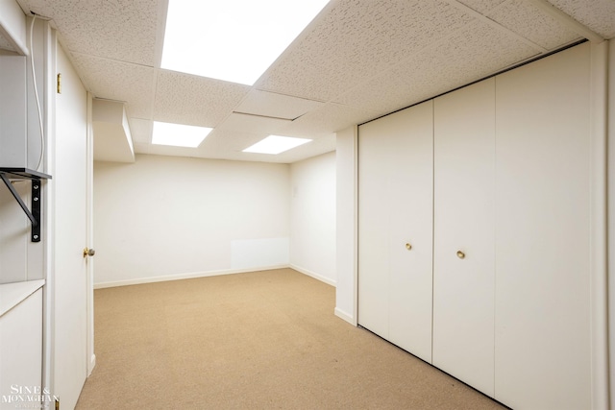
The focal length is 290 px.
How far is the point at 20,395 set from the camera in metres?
1.15

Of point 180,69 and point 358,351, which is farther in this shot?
point 358,351

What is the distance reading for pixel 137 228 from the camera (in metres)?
5.00

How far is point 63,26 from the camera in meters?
1.43

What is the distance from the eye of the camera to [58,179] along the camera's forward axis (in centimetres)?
152

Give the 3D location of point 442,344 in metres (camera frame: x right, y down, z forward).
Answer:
(1.09, 1.13, 2.35)

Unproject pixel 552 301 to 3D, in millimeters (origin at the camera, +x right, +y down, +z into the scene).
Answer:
(1449, 575, 1723)

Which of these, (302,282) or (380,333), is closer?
(380,333)

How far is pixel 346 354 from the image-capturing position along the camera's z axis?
2.64 metres

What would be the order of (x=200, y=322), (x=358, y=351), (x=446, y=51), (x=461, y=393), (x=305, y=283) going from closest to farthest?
(x=446, y=51) → (x=461, y=393) → (x=358, y=351) → (x=200, y=322) → (x=305, y=283)

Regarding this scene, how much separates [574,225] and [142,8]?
247 cm

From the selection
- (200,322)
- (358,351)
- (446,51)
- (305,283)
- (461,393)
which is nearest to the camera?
(446,51)

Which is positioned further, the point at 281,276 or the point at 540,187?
the point at 281,276

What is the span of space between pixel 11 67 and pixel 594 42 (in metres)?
2.85

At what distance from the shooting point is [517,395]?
1.88 meters

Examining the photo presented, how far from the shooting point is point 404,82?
2.11 m

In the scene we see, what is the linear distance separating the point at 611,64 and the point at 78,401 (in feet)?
12.4

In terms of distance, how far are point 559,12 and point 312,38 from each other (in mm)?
1141

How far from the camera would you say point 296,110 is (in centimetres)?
270

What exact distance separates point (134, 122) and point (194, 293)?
262 cm

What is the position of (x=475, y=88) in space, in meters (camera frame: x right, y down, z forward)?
(1.23, -0.85, 2.12)

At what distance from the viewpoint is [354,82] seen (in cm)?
209

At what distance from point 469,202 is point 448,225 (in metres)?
0.25
